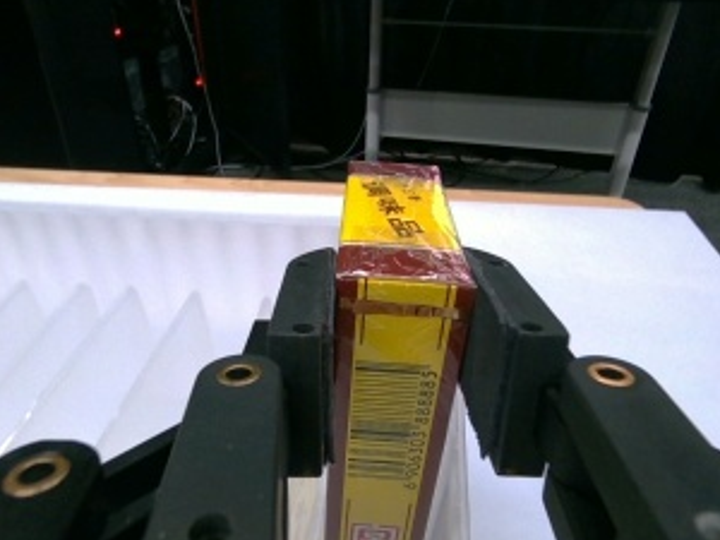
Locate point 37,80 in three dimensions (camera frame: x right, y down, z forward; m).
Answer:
(-0.812, -0.477, 1.288)

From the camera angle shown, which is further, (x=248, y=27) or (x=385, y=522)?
(x=248, y=27)

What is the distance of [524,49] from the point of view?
4.957 feet

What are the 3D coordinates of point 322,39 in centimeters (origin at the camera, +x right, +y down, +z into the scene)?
(-11.9, -73.0, 164.9)

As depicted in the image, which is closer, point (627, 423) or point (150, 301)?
point (627, 423)

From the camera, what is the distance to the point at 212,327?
0.211 meters

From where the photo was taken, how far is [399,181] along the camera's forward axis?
0.459 ft

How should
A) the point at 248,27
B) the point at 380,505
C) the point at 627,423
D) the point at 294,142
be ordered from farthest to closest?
1. the point at 294,142
2. the point at 248,27
3. the point at 380,505
4. the point at 627,423

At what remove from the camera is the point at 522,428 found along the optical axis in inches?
3.11

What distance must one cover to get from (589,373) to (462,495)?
30 millimetres

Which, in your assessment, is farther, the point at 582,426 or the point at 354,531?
the point at 354,531

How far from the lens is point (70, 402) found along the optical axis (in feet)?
0.634

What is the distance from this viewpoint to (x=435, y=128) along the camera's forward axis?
64.73 inches

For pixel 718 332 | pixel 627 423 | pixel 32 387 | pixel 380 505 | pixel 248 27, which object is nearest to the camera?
pixel 627 423

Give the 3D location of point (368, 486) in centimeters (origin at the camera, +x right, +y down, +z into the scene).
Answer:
(0.2, 4.5, 10.9)

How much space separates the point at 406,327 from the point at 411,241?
1.8cm

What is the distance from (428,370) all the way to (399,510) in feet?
0.134

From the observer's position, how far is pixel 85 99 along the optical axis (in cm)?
136.6

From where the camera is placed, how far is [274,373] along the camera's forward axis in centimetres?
7.1

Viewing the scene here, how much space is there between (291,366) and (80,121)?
5.116 ft

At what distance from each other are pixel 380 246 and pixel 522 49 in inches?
63.75

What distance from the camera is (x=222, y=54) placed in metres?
1.704

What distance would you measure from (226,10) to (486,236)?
5.086 feet
